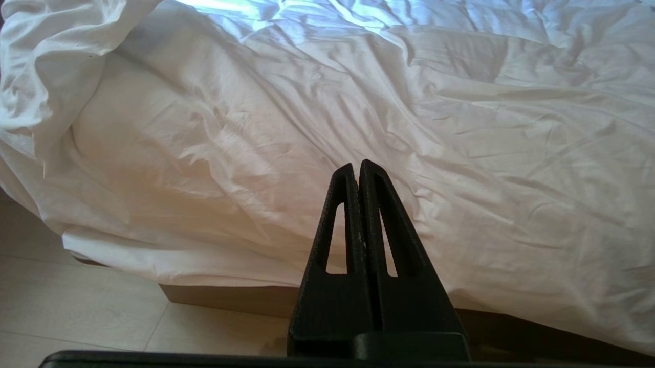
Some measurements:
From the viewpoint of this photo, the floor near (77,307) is 86 centimeters away.
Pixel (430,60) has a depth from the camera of 52 centimeters.
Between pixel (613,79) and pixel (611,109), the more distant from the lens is pixel (613,79).
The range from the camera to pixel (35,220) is 108 centimeters.
